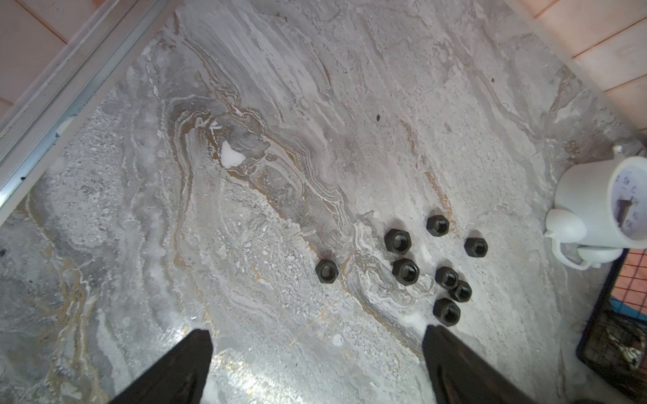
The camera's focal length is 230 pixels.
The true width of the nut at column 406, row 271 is two centimetres.
